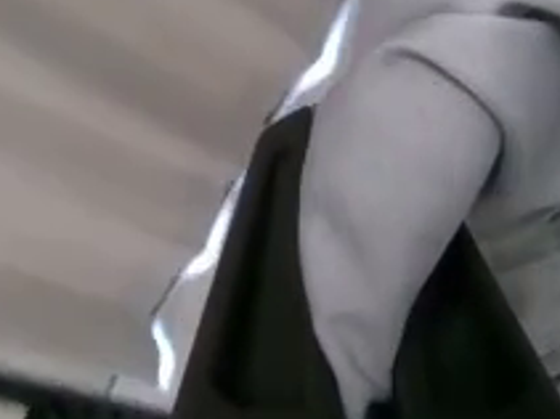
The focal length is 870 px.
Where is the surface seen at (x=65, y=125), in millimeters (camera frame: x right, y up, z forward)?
(-329, 130, 1308)

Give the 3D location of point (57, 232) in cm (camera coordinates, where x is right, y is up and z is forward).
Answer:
(-36.2, -3.6, 139.6)

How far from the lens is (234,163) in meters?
1.521

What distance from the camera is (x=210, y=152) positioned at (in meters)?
1.497

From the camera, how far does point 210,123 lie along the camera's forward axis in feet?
4.786

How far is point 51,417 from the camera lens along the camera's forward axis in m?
0.584

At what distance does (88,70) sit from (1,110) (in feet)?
0.462

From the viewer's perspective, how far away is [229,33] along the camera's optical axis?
141.6 cm

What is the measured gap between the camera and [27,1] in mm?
1183

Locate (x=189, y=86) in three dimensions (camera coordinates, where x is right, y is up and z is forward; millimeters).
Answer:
(-148, 206, 1415)

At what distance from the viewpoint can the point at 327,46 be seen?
1523 millimetres

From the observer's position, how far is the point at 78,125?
52.06 inches

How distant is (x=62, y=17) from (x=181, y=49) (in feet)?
0.737

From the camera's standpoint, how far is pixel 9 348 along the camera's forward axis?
1.392 m
